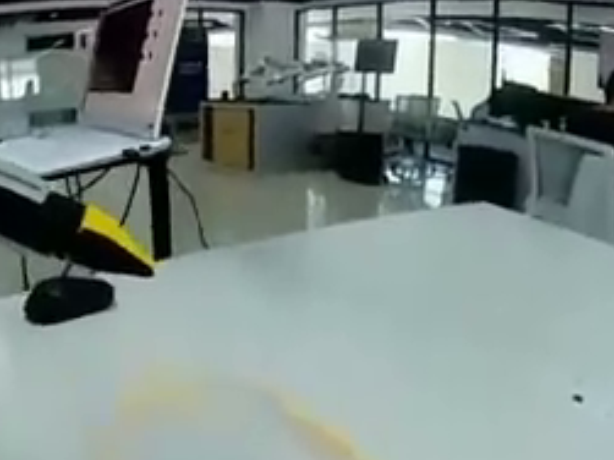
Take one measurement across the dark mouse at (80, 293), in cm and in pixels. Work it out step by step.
Actual size: about 9.7 cm
Edges: (25, 307), (111, 286)
Size in pixels = sqrt((111 - 25)^2 + (307 - 286)^2) = 89 px
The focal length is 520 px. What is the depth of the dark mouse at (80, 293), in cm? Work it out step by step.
Distance = focal length * actual size / size in pixels = 520 * 9.7 / 89 = 56.7 cm
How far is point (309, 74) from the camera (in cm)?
532.4
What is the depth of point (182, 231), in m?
3.423
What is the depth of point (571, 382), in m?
0.404
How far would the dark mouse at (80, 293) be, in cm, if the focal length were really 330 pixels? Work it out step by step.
Distance = focal length * actual size / size in pixels = 330 * 9.7 / 89 = 36.0 cm
